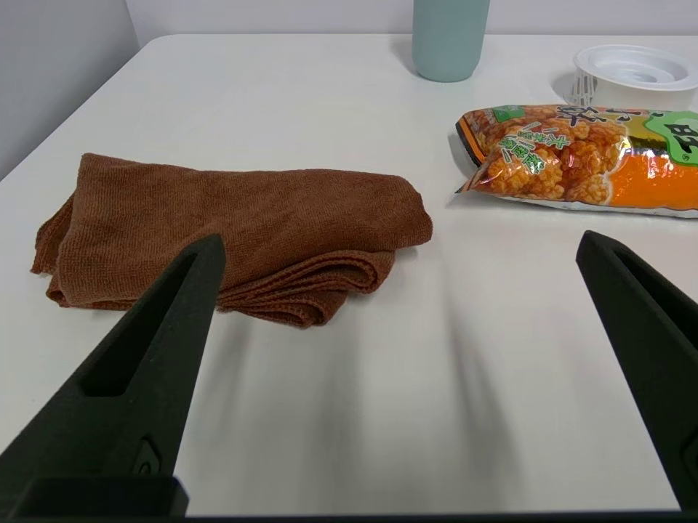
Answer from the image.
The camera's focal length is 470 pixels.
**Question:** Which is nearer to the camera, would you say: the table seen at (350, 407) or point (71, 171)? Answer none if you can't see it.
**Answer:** The table seen at (350, 407)

